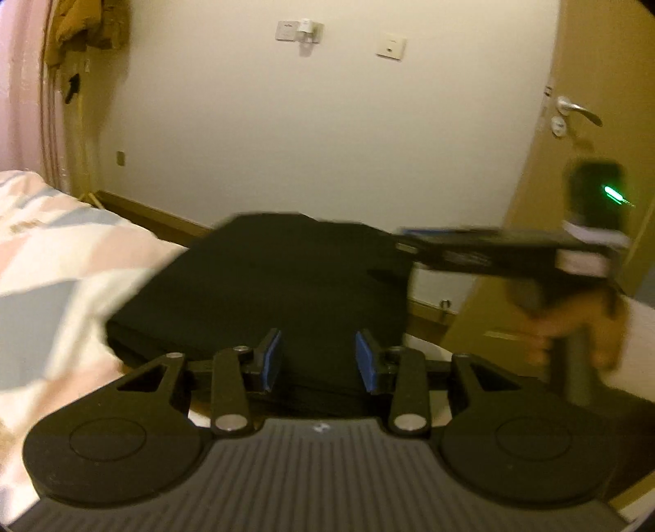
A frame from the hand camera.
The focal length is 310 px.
I want to know how far the spot at column 364, row 25 is from the camera. Answer in a sentence.

The camera is 85.0cm from the spot at column 364, row 25.

Of the spot at column 477, row 94 and the spot at column 145, row 161, which is a longer way from the camera? Answer in a sentence.

That's the spot at column 145, row 161.

How much distance separates the camera from the spot at column 163, row 70? Tell me briefly.

About 110.9cm from the camera.

how far is the spot at column 163, row 70 from the spot at column 145, row 161 in real life
Answer in a sentence.

My estimate is 50.8cm.

Give me the range from the camera to the spot at column 213, row 464. Answer in a sentence.

The spot at column 213, row 464 sits about 4.6cm away.

How far into the scene is the spot at column 297, row 81, counting from the camera? Tell me briefly.

Around 102.4cm.

